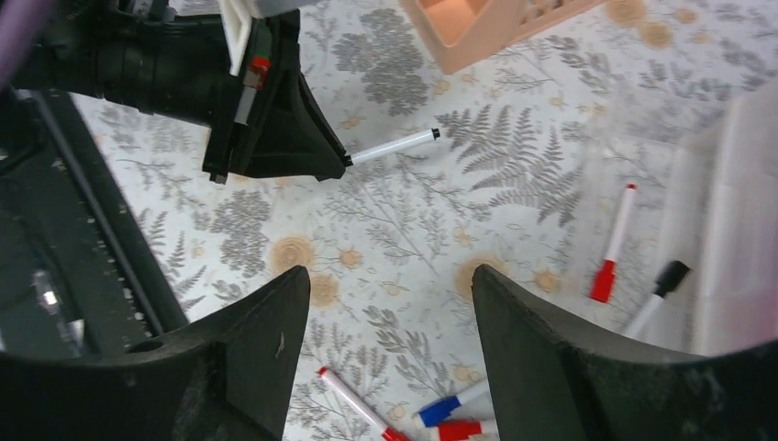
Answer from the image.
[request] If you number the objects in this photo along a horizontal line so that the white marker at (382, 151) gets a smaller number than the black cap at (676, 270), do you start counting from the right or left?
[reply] Left
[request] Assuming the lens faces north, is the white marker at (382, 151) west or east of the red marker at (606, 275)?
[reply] West
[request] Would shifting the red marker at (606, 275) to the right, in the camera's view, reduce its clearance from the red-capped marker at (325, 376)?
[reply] No
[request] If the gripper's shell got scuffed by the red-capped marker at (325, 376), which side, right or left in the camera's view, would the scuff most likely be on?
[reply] Left
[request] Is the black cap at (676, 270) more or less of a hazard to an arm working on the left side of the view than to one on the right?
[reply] Less
